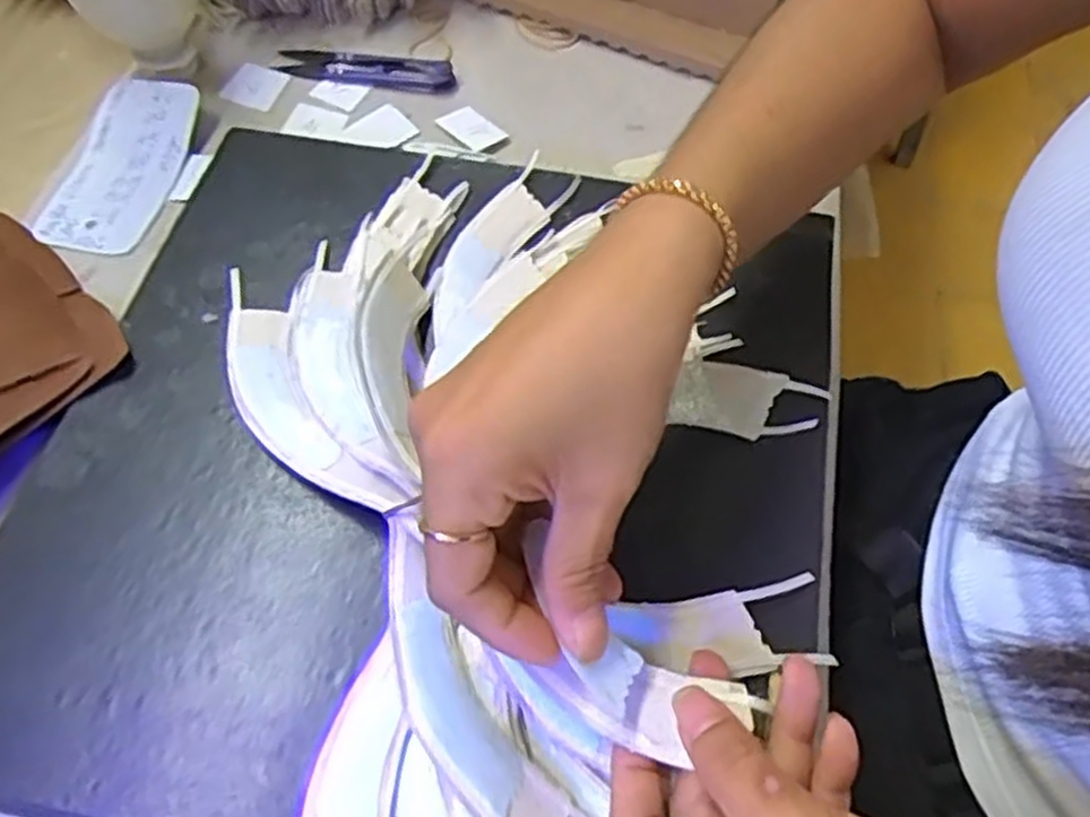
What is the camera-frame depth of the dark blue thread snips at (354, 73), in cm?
48.7
